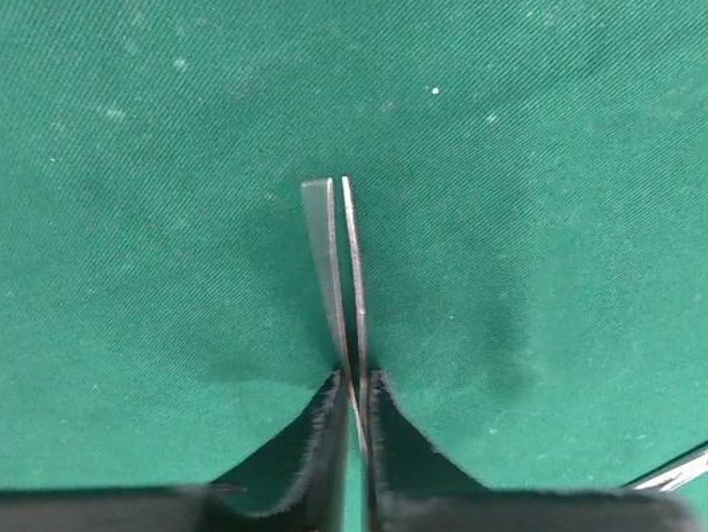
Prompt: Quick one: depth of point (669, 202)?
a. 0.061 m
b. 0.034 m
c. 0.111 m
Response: c. 0.111 m

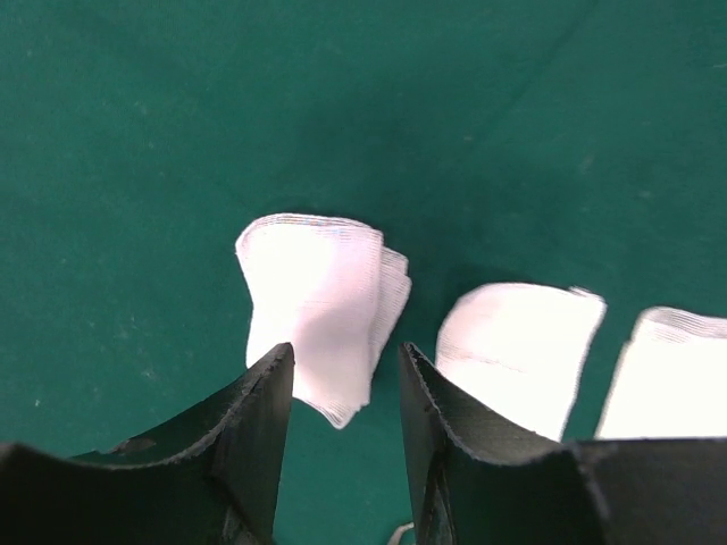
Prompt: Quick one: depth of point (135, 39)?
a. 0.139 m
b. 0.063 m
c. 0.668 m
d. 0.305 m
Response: a. 0.139 m

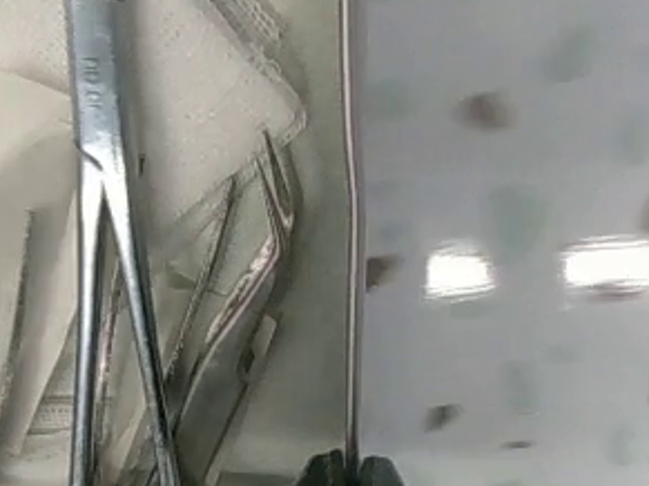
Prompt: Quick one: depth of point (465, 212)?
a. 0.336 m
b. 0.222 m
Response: b. 0.222 m

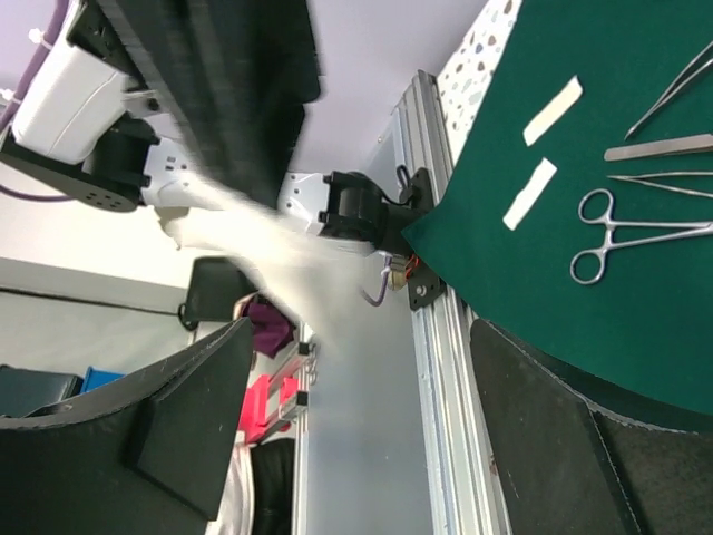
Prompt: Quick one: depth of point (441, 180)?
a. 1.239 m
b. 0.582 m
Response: b. 0.582 m

